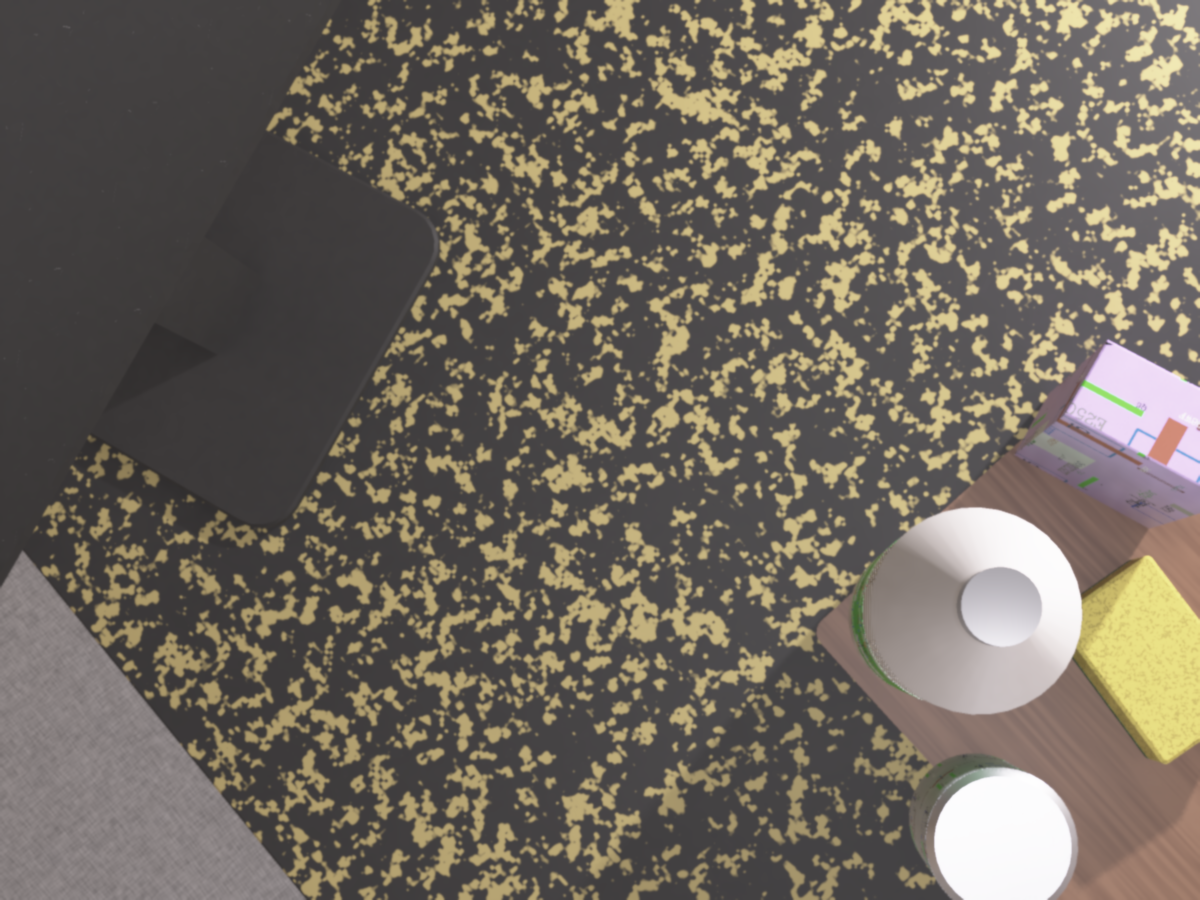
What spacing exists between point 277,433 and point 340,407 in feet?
0.14

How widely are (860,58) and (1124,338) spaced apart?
0.23 metres

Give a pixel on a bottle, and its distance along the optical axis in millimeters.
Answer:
(968,612), 580 millimeters

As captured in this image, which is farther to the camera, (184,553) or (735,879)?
(184,553)

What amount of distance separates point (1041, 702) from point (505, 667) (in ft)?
1.02

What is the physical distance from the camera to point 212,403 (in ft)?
3.09

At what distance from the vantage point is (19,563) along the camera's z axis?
71.18 inches

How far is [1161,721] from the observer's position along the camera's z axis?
0.82 meters

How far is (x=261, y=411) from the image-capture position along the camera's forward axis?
0.94 meters

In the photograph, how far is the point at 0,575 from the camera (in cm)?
81.3

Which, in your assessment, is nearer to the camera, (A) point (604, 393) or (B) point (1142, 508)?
(B) point (1142, 508)

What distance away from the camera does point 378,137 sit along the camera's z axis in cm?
96.1

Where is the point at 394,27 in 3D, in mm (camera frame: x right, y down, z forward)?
(-130, -267, 969)

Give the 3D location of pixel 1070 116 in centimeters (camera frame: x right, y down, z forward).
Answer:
(28.0, -19.8, 91.2)

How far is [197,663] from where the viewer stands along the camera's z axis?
0.93 meters

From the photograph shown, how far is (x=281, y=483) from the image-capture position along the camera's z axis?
36.64 inches

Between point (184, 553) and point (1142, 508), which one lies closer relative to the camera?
point (1142, 508)

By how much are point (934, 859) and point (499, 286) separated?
0.42 metres

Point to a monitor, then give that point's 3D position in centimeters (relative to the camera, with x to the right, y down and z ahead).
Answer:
(134, 254), at (-23.4, -9.8, 77.2)
